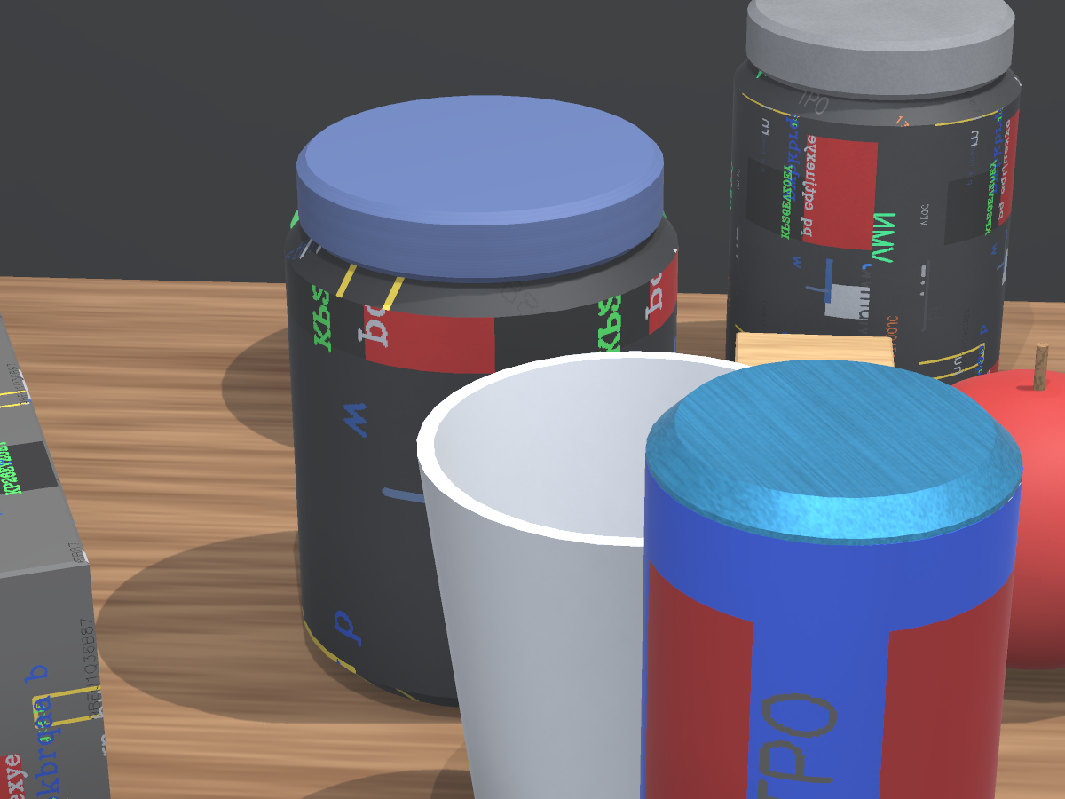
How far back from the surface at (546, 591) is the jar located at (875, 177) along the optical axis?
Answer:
0.202 metres farther.
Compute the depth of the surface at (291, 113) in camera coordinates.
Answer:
Maybe 1.039 metres.
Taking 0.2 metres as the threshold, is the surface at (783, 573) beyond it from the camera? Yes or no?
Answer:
Yes.
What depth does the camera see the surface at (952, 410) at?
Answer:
0.359 metres from the camera.
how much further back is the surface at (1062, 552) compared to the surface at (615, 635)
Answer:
by 0.098 metres
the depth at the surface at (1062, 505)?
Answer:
Roughly 0.515 metres.
